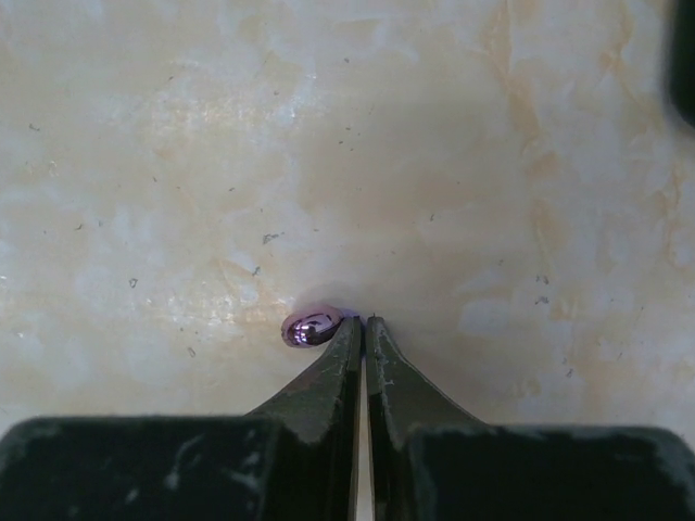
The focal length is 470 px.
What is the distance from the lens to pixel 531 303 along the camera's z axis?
147 millimetres

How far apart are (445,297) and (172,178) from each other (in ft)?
0.30

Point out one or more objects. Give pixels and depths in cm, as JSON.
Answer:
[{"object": "purple earbud", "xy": [310, 327], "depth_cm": 14.6}]

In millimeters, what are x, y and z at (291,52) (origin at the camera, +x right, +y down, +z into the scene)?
(-16, -59, 134)

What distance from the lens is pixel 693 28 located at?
0.374ft

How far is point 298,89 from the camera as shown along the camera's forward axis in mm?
136

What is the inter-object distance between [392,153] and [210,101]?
55 millimetres

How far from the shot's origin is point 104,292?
0.502 feet

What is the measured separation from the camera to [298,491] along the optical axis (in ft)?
0.15

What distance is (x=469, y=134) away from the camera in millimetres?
136

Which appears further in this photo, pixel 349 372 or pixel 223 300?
pixel 223 300

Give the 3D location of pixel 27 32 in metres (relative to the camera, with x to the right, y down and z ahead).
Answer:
(-0.089, -0.064, 0.136)

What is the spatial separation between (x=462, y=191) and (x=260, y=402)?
3.77 inches

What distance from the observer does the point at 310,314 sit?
14.9cm

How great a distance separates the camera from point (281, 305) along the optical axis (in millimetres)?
151

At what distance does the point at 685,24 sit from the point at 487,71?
52mm

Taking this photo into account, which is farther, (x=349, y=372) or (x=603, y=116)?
(x=603, y=116)

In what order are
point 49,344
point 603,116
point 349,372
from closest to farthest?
point 349,372 < point 603,116 < point 49,344
